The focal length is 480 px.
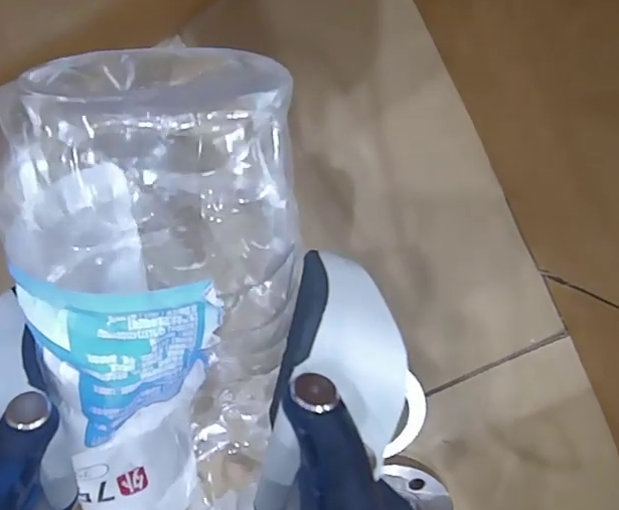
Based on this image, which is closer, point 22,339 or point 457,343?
point 22,339

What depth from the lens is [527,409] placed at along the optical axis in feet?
0.756

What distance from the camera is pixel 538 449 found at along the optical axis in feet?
0.778

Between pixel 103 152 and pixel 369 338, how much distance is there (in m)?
0.061

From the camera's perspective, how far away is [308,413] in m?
0.083

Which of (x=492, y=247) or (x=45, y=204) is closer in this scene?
(x=45, y=204)

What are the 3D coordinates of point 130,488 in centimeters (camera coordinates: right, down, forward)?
(-3.7, 5.0, 9.8)

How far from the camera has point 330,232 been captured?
199mm

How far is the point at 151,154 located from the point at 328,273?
46mm

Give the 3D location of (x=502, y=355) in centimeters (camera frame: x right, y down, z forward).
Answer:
(7.7, 4.2, 22.2)

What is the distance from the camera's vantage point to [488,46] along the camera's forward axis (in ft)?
0.479

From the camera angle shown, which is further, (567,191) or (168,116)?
(567,191)

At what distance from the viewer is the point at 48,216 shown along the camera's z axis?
2.95 inches

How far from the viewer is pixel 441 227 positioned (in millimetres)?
203

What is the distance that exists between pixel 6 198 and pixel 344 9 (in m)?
0.142

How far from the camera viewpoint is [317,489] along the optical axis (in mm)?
74

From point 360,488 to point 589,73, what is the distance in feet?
0.318

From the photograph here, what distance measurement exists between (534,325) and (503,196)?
56 mm

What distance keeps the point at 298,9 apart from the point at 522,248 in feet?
0.405

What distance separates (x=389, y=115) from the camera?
189 mm

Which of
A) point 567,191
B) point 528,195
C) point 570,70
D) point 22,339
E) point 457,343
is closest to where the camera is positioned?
point 22,339

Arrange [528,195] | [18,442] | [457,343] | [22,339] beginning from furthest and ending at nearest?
[457,343] → [528,195] → [22,339] → [18,442]

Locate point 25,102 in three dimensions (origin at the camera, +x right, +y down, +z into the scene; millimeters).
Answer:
(-47, -26, 74)
